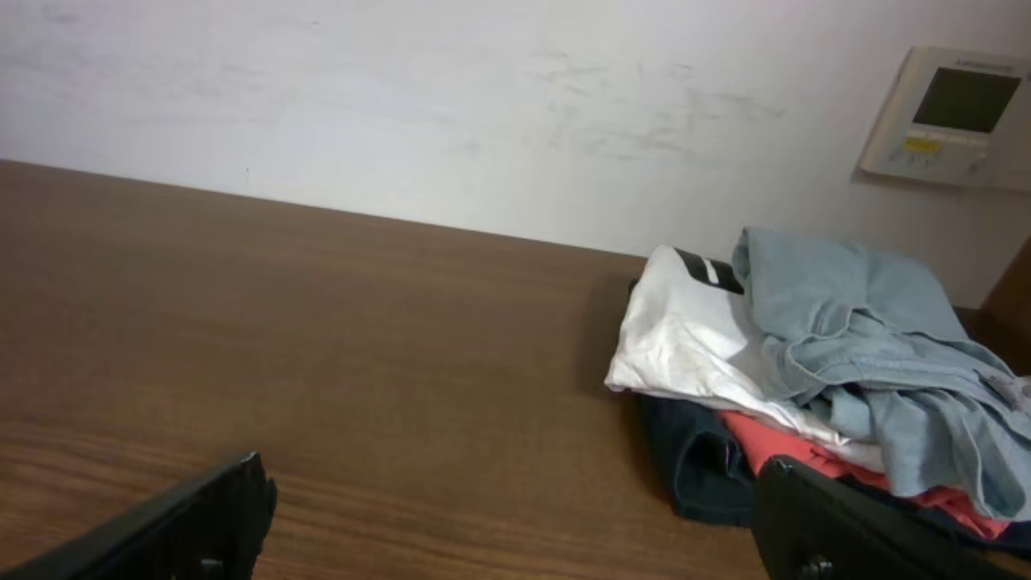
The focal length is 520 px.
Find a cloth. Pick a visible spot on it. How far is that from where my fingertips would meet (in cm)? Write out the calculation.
Where the fingertips would meet: pixel (509, 480), depth ~ 9.5 cm
Cloth: pixel (699, 461), depth ~ 30.6 cm
Forward = object depth - fingertip depth = 30.6 - 9.5 = 21.1 cm
Right of the fingertips ~ 11.1 cm
Down from the fingertips ~ 6.7 cm
Total distance = sqrt(forward**2 + right**2 + down**2) = sqrt(21.1**2 + 11.1**2 + 6.7**2) = 24.8 cm
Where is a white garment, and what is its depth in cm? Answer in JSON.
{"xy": [685, 356], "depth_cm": 33.3}
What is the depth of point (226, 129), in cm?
59.6
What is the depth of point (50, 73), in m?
0.581
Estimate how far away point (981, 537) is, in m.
0.269
